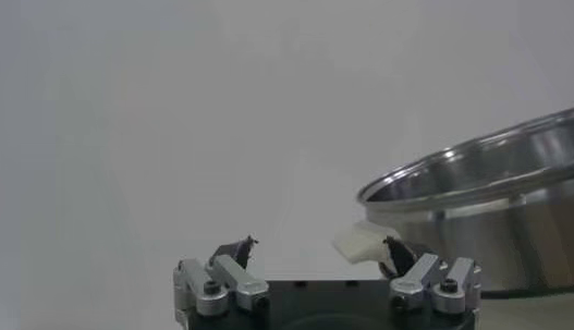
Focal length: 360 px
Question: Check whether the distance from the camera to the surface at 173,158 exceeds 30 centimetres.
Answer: yes

